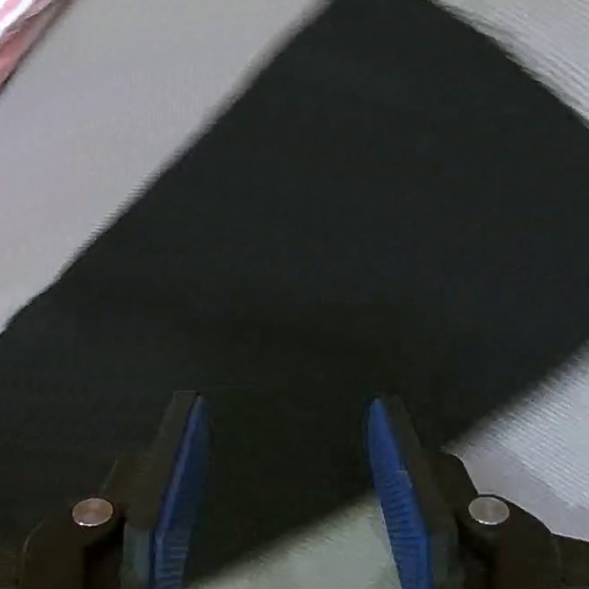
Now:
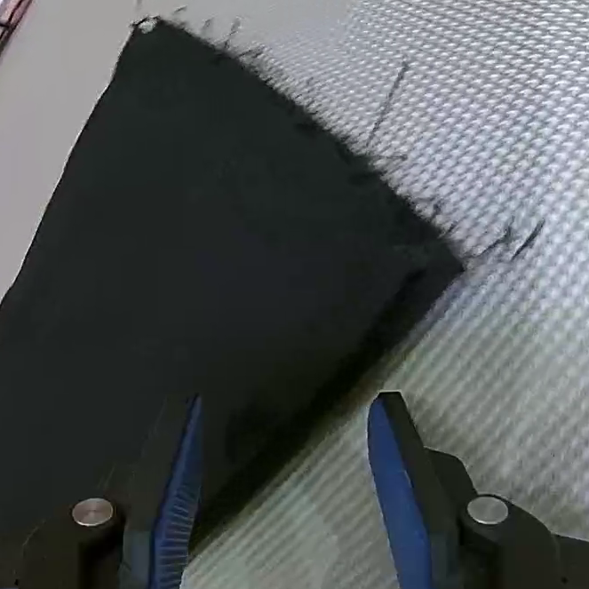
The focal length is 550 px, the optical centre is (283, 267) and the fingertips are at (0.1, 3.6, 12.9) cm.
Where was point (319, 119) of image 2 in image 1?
[568, 104]
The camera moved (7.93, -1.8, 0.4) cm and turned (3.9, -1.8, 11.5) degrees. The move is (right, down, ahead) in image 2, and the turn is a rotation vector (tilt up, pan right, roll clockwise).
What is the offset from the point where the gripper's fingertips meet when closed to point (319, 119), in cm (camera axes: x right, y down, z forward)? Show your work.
In image 1: (568, 104)
Lens distortion: too large to triangulate
Estimated depth ≈ 15.7 cm
Right of the camera ≈ 1.1 cm
Down from the camera ≈ -4.4 cm
From the fingertips = (right, down, depth) − fingertips = (1.1, -4.4, 15.7) − (0.1, 3.6, 12.9) = (1.0, -8.0, 2.8) cm
Between the fingers? no
